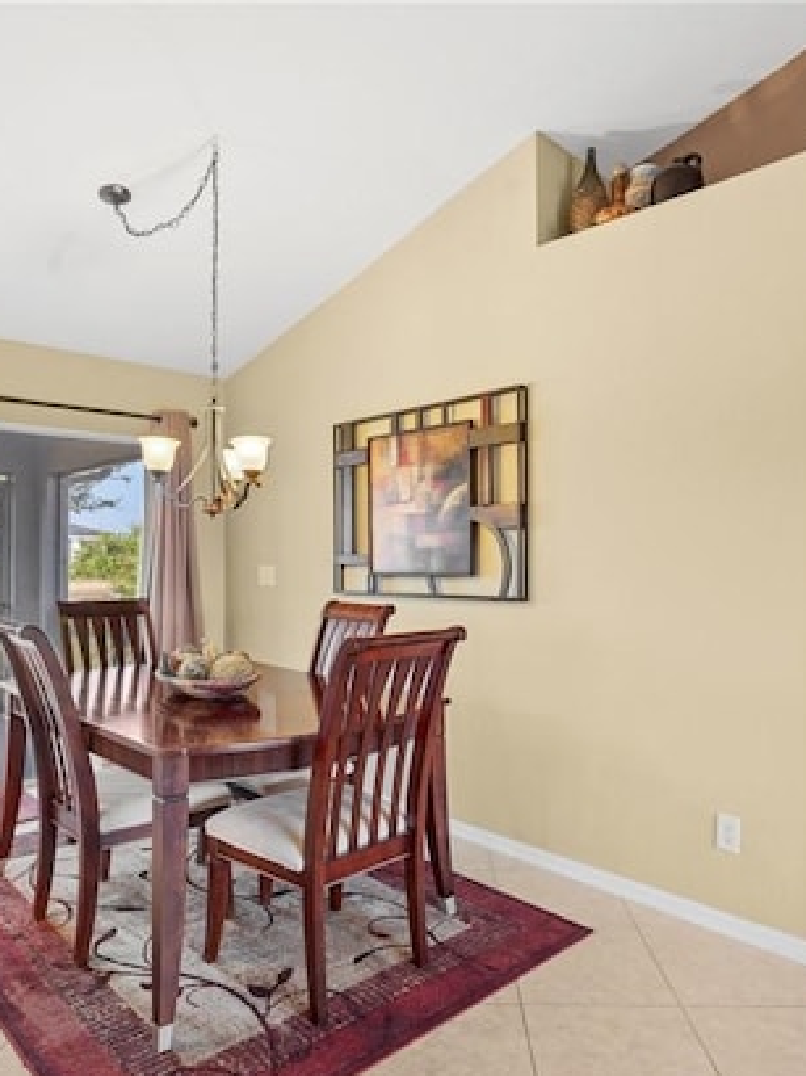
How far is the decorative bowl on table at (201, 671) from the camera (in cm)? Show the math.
Edges: (156, 674), (259, 674)
True span ~ 35.9 cm
Span in pixels = 259 - 156 = 103 px
Focal length ~ 760 px
Depth = focal length * true span / span in pixels = 760 * 35.9 / 103 = 264.9 cm
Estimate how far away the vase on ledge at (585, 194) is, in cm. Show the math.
Edges: (597, 151), (571, 231)
True span ~ 34.7 cm
Span in pixels = sqrt((597 - 571)**2 + (231 - 151)**2) = 84 px
Depth = focal length * true span / span in pixels = 760 * 34.7 / 84 = 314.0 cm
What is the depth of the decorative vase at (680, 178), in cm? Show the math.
Edges: (649, 203), (701, 155)
True span ~ 26.6 cm
Span in pixels = sqrt((701 - 649)**2 + (203 - 155)**2) = 71 px
Depth = focal length * true span / span in pixels = 760 * 26.6 / 71 = 284.7 cm
